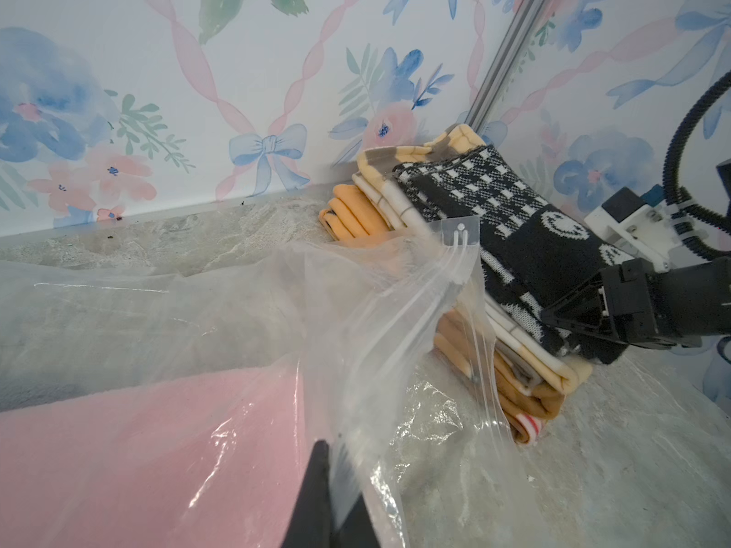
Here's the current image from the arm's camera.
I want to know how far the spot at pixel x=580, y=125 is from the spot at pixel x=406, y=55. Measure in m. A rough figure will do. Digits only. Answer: 0.36
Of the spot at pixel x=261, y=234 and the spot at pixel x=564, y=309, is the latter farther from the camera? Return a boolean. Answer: false
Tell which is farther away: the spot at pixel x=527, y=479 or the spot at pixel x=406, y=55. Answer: spot at pixel x=406, y=55
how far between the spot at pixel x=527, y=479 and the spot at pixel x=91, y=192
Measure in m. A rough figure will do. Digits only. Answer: 0.66
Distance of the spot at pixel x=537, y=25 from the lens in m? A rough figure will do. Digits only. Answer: 0.65
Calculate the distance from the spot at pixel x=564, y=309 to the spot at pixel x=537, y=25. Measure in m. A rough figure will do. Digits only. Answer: 0.58
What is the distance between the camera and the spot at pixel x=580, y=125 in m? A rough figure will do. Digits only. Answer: 0.64
